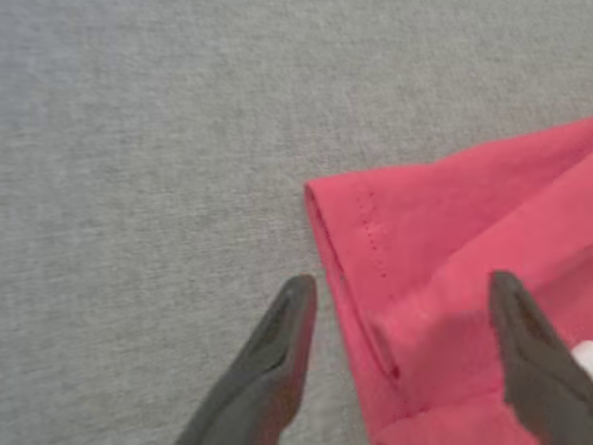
Query: How far does the spot at pixel (564,402) lie from the point of view of this shot?
(A) 131 millimeters (B) 64 millimeters
Result: B
Query: How far from the camera would you say the spot at pixel (20,46) is?
(A) 326 millimeters (B) 161 millimeters (C) 80 millimeters
Result: B
Query: Looking at this photo, what's the depth of the spot at pixel (82,2)?
(A) 170 millimeters (B) 294 millimeters
Result: A
Query: Let me know the depth of the spot at pixel (120,106).
(A) 341 millimeters (B) 158 millimeters
Result: B
Query: Report the depth value at the spot at pixel (159,435).
(A) 130 millimeters (B) 73 millimeters
Result: A
Query: What distance is the spot at pixel (364,287) from the camera at?
(A) 144 millimeters (B) 78 millimeters
Result: A
Query: How far is the spot at pixel (69,337) from where the picture was taken?
(A) 289 millimeters (B) 619 millimeters (C) 135 millimeters
Result: C
Query: How far are the spot at pixel (364,287) and the spot at pixel (69,337) from each other?
(A) 9 millimeters (B) 81 millimeters (C) 39 millimeters (D) 19 millimeters
Result: B
